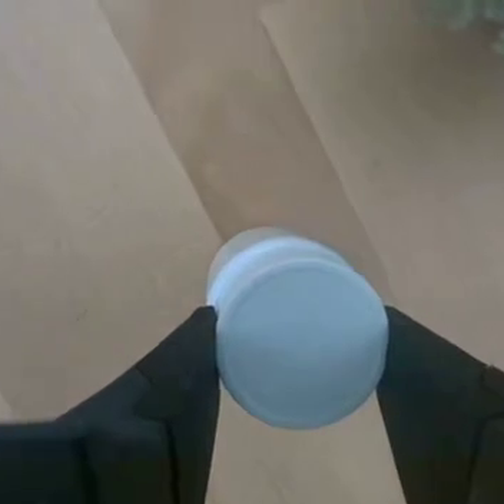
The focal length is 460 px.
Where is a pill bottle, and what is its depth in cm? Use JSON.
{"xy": [297, 341], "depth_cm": 8.7}
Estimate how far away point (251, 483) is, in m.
0.162
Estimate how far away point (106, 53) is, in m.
0.153
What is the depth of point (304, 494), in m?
0.164
